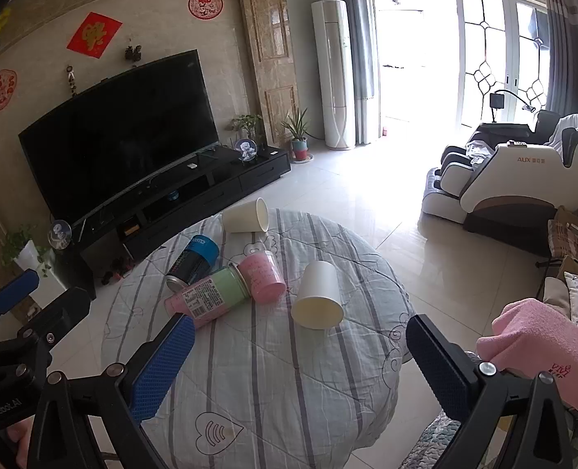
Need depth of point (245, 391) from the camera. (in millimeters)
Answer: approximately 293 millimeters
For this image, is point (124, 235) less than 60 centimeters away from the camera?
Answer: no
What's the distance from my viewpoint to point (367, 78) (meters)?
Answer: approximately 2.281 meters
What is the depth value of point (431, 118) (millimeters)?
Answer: approximately 2548 millimeters
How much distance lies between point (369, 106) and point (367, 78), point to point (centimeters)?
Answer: approximately 34.4 centimeters
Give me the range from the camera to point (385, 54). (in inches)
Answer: approximately 97.6 inches
